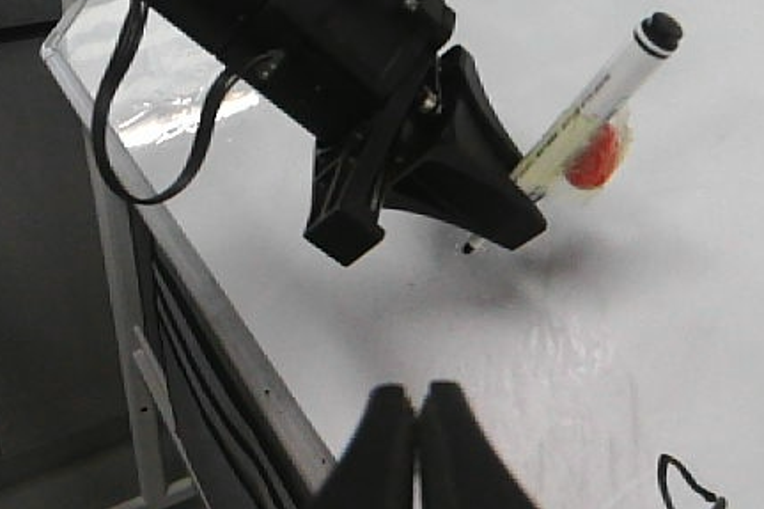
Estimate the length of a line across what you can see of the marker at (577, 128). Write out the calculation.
Real span ~ 8.7 cm
Endpoints: (524, 190), (673, 18)
Span in the image = sqrt((673 - 524)**2 + (190 - 18)**2) = 228 px
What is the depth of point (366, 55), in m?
0.29
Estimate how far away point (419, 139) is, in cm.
31.5
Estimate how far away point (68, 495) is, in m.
1.37
